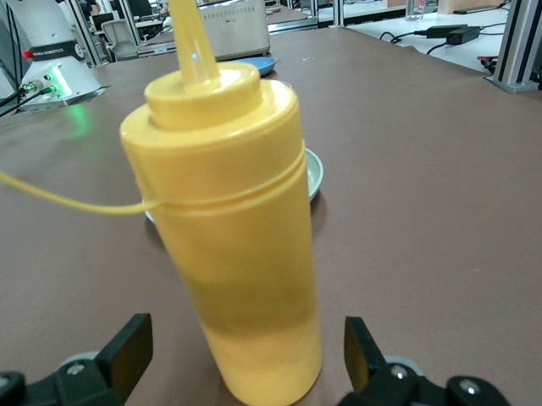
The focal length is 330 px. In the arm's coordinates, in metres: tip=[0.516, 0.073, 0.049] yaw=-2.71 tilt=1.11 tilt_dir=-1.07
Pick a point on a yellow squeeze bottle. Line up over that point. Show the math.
Yellow squeeze bottle: pixel (213, 144)
Spot straight below the gripper: (251, 323)
Gap right in the image ≈ 0.010 m (as if seen from straight overhead; perspective puts the point's pixel left of the landing spot)
Gap up in the image ≈ -0.020 m (as if seen from straight overhead; perspective puts the point's pixel above the landing spot)
Image right, in the arm's axes = (cos(yaw), sin(yaw)) = (cos(-2.71), sin(-2.71)) = (-0.908, -0.418)
Image up, in the arm's axes = (-sin(yaw), cos(yaw)) = (0.418, -0.908)
Move = gap right × image right + gap up × image up = 0.010 × (-0.908, -0.418) + (-0.020) × (0.418, -0.908) = (-0.017, 0.014) m
Goal = tip + move = (0.516, 0.073) + (-0.017, 0.014) = (0.499, 0.087) m
Length of the move = √((-0.017)² + 0.014²) = 0.022 m
Lined up to begin with (within 0.02 m)? 0.022 ≥ 0.02, so no
